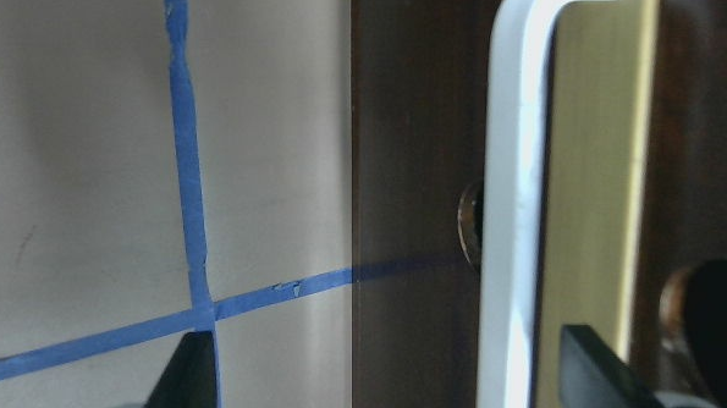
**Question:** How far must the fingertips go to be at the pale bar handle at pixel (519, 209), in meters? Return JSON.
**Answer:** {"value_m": 0.053}

